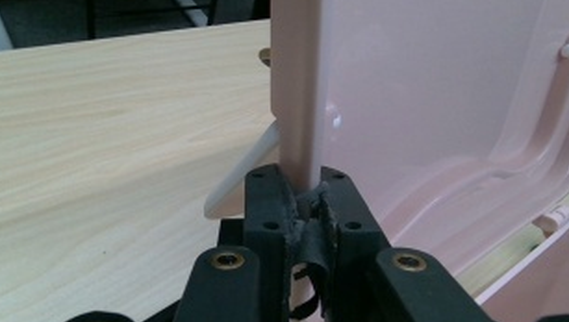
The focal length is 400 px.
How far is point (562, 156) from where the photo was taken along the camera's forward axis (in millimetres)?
247

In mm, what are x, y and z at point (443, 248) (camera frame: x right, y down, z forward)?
(83, 46, 213)

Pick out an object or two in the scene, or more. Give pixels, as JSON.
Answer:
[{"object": "upright lid", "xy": [443, 97]}]

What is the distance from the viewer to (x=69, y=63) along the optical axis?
0.39m

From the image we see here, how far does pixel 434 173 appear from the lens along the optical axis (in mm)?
208

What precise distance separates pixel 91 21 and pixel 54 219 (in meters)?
1.12

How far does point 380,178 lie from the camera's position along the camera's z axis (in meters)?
0.19

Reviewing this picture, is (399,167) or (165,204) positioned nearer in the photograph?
(399,167)

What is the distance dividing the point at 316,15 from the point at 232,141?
29.8cm

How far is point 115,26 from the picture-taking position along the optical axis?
1.54m

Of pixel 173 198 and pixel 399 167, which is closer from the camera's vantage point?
pixel 399 167

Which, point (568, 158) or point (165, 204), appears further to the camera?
point (165, 204)

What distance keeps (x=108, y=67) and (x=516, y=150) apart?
0.36m

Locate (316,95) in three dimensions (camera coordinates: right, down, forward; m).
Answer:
(0.007, -0.015, 0.094)

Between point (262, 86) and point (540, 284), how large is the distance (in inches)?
12.34

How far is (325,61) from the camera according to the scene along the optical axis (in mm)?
91

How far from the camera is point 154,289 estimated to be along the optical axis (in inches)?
10.19

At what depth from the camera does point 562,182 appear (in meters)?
0.25
